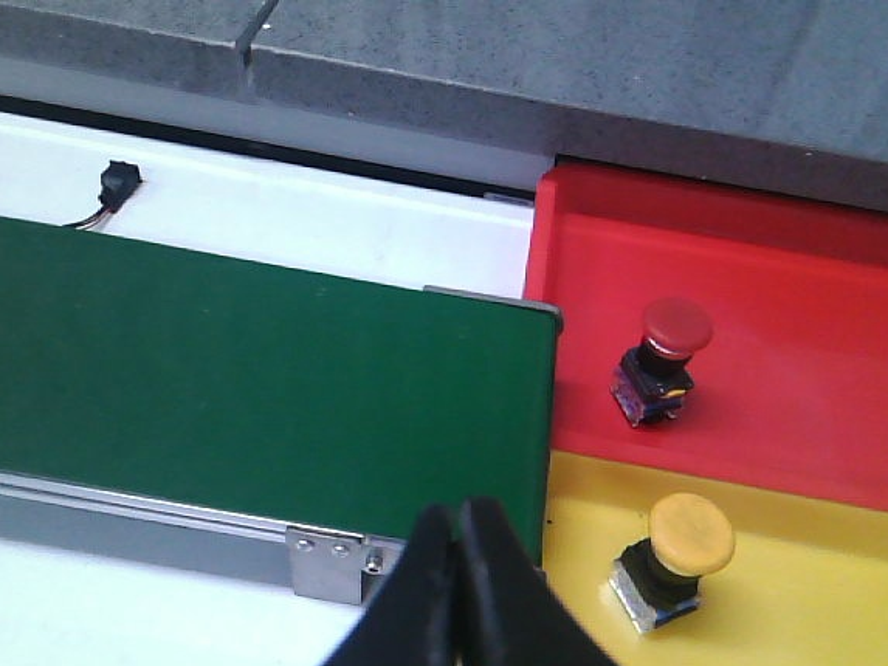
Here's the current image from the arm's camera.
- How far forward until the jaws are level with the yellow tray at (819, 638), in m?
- About 0.217 meters along the axis.
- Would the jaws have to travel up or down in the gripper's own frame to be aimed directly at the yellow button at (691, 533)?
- To aim directly at the yellow button at (691, 533), the end effector must shift, in its own frame, down.
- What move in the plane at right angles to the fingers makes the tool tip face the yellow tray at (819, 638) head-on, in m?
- Adjust 0.179 meters to the right and 0.200 meters down.
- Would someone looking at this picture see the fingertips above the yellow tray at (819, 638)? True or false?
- True.
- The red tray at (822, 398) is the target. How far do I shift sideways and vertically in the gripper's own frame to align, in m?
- The in-plane displacement from the gripper axis to the red tray at (822, 398) amounts to 0.228 meters to the right and 0.127 meters down.
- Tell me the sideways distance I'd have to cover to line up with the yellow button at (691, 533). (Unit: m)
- Something like 0.100 meters to the right.
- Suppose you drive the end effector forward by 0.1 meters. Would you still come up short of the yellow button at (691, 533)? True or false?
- true
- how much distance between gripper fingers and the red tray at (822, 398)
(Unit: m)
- 0.438 meters away.
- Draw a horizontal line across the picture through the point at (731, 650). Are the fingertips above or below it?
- The fingertips appear above the point at (731, 650) in the picture.
